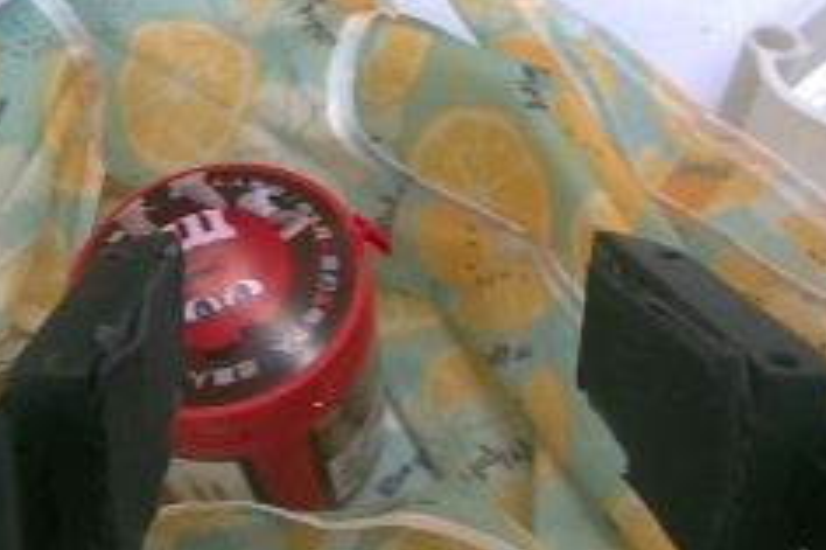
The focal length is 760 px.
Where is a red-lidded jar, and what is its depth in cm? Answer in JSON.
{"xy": [278, 439], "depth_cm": 14.9}
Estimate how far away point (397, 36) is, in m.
0.21
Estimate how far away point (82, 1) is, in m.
0.23
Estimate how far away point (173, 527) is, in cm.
16.4
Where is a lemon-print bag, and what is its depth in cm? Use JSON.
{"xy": [169, 57], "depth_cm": 23.0}
